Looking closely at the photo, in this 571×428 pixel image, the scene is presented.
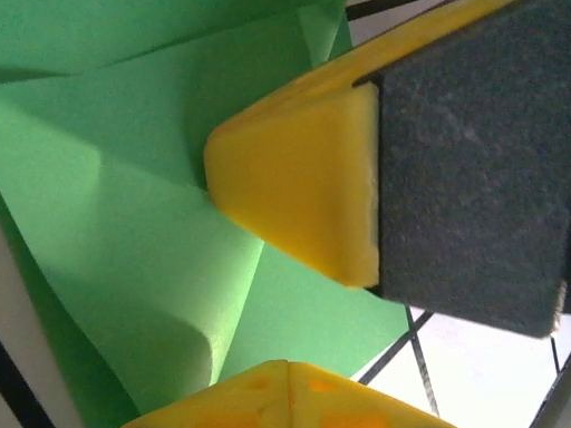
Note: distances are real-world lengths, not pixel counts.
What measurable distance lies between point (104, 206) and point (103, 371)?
0.032 m

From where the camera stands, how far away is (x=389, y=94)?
0.204ft

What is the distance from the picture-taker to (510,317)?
0.075 metres

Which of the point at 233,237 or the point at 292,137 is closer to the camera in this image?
the point at 292,137

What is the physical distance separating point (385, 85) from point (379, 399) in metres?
0.050

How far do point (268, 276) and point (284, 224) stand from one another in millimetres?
33

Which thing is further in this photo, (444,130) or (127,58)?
(127,58)

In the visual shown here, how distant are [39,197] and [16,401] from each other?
0.117 feet

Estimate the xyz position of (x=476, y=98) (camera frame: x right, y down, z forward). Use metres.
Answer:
(0.027, -0.016, 0.062)

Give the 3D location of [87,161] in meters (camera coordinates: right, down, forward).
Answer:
(-0.036, -0.010, 0.080)

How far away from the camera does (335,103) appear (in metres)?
0.064

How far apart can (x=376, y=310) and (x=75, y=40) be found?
0.105 metres

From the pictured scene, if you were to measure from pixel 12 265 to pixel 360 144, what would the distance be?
61 mm

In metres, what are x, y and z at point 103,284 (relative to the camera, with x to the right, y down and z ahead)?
(-0.034, 0.013, 0.082)

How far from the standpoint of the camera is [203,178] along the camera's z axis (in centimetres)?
9.5

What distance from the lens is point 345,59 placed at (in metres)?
0.091

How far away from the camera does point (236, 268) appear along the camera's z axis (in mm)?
100

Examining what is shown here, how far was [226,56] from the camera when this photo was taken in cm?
9.8

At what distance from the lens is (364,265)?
2.82 inches

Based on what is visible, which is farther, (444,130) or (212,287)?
(212,287)

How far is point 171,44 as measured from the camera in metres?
0.091
